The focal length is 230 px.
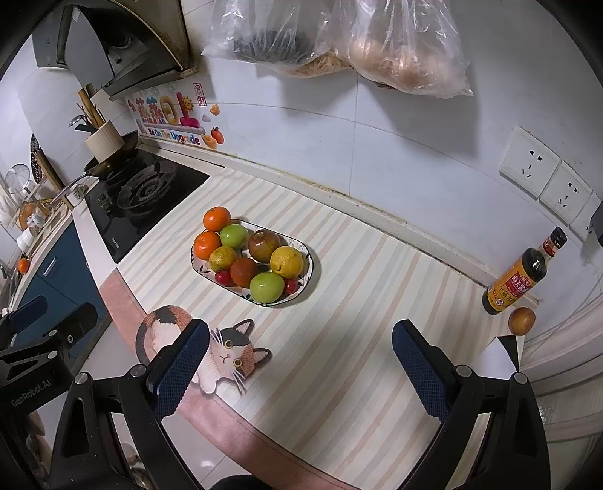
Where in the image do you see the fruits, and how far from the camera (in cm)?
(263, 245), 43.4 cm

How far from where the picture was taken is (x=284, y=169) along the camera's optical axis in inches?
22.62

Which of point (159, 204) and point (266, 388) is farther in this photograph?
point (159, 204)

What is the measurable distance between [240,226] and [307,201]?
0.191m

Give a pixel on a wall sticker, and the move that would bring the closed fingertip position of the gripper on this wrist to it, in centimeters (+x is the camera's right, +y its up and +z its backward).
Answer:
(173, 120), offset (-48.1, 55.2, -55.2)

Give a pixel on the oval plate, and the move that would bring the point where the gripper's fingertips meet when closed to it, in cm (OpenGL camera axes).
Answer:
[304,280], offset (0.7, -0.8, -30.3)

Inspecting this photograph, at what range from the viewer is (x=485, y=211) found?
0.314m

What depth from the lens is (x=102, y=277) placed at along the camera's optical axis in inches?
19.29

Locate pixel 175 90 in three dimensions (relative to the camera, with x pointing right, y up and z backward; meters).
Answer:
(-0.405, 0.540, -0.535)

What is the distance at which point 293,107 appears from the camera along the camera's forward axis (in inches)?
15.99

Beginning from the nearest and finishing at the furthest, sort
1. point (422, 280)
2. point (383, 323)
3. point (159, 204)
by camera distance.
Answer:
point (383, 323)
point (422, 280)
point (159, 204)

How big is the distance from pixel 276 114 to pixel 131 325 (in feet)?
1.889

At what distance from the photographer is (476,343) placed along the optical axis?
344 millimetres

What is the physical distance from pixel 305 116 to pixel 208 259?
1.163 ft

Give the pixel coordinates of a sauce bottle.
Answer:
[521, 277]

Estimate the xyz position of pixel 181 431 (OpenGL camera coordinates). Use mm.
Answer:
(-624, -916, -843)

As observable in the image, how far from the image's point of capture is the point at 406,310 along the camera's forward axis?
403 mm

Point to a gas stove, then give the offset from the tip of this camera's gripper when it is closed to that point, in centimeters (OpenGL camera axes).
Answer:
(145, 192), offset (-53.1, 25.5, -52.0)

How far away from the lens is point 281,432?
29.8 centimetres

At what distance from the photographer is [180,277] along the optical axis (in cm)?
47.6

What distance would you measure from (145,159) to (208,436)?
3.579ft

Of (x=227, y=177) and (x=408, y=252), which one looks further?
(x=227, y=177)
